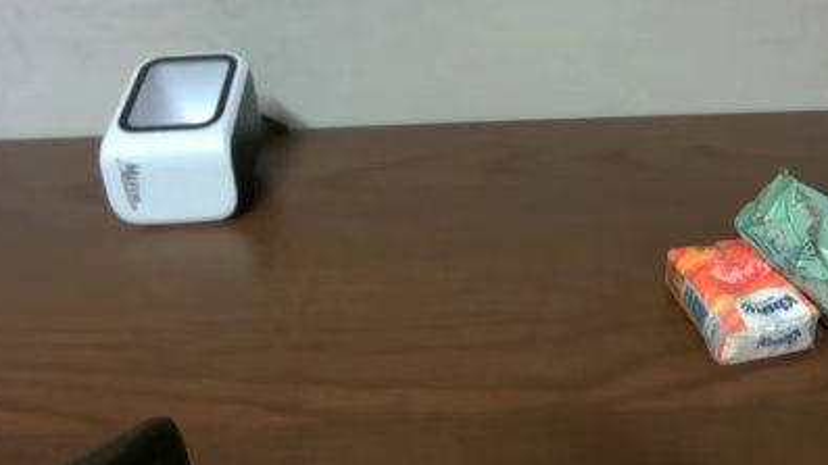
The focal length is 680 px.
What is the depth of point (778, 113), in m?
0.621
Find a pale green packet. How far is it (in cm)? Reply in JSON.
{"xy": [795, 224], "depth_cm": 37.7}
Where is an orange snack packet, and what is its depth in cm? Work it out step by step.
Position in the image: (753, 315)
Edges: (684, 309), (798, 290)
Apparent size = √((798 − 684)² + (309 − 290)²) = 116 px
Actual size ≈ 5.9 cm
Depth = focal length × actual size / apparent size = 680 × 5.9 / 116 = 34.6 cm
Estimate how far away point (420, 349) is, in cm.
36.2
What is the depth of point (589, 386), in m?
0.336
